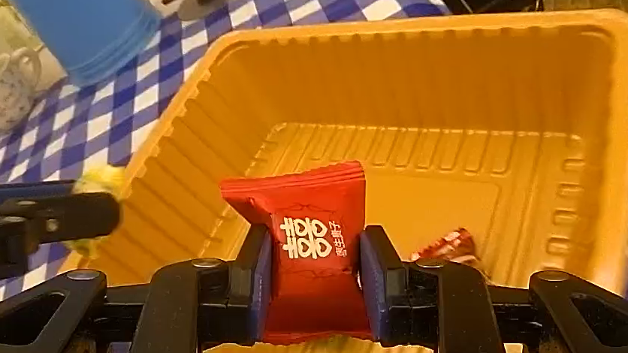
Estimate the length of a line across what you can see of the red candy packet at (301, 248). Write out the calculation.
Actual size: about 4.3 cm
Edges: (291, 175), (315, 337)
Apparent size = sqrt((315 - 291)^2 + (337 - 175)^2) = 164 px
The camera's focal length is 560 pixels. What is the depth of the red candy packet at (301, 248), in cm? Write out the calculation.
Distance from the camera = focal length * actual size / apparent size = 560 * 4.3 / 164 = 14.7 cm
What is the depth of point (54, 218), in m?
0.188
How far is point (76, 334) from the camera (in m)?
0.073
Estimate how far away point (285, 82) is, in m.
0.378
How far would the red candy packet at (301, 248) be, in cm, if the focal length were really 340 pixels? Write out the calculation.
Distance from the camera = focal length * actual size / apparent size = 340 * 4.3 / 164 = 8.9 cm
